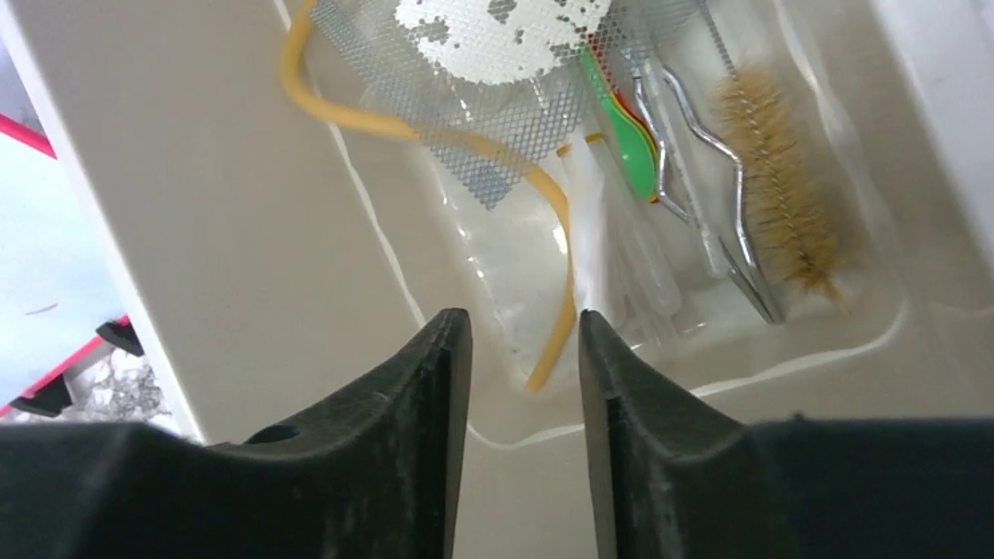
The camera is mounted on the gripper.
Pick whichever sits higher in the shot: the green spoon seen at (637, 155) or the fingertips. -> the green spoon seen at (637, 155)
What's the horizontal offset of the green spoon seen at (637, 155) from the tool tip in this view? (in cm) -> 4.4 cm to the right
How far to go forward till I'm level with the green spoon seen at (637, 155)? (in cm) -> 10.1 cm
